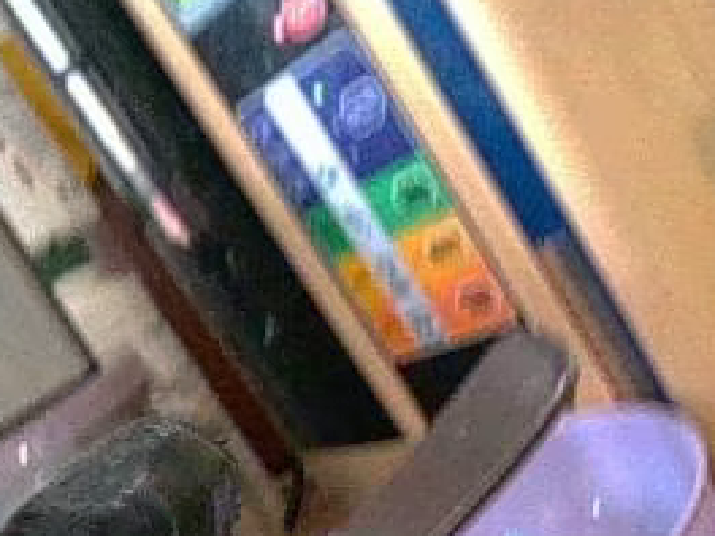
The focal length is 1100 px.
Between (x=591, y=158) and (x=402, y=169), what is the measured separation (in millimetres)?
63

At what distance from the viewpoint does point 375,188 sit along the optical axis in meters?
0.349

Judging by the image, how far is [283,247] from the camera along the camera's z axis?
435 mm

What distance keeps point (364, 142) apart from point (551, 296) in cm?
7.5

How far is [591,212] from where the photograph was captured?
0.991 feet

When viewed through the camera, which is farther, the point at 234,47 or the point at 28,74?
the point at 28,74

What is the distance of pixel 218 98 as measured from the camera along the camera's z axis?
15.03 inches

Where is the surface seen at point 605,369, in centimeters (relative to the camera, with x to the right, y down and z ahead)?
(7.5, 3.1, 32.4)

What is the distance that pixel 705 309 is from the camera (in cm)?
31.2

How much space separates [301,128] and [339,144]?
1.6 cm

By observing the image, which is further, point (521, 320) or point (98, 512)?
point (521, 320)

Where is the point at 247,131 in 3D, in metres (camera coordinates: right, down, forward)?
(-0.036, -0.045, 0.379)

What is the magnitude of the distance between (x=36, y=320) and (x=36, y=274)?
0.060 feet

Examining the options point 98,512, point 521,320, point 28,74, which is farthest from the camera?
point 28,74

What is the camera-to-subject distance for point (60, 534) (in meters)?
0.076

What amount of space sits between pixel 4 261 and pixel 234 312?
0.320ft

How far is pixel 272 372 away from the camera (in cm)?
46.3

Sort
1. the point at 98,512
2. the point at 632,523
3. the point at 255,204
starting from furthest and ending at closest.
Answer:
the point at 255,204
the point at 632,523
the point at 98,512

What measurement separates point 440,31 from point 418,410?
14.5 centimetres

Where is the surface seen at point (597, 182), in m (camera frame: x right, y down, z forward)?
(0.066, -0.023, 0.301)

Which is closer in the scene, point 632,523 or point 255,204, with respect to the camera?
point 632,523

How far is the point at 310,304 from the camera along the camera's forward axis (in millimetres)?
427

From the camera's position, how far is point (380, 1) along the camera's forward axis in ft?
1.027
